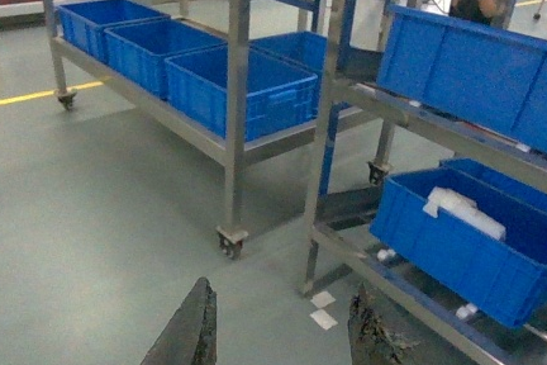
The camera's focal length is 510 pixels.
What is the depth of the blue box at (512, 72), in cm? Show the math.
Actual span ≈ 16.9 cm
Opposite edges: (498, 132), (522, 36)
Span in the image = sqrt((522 - 498)^2 + (132 - 36)^2) = 99 px
Depth = focal length * actual span / span in the image = 510 * 16.9 / 99 = 87.1 cm
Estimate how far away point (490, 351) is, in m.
1.03
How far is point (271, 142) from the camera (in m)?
1.53
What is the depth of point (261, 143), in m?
1.52
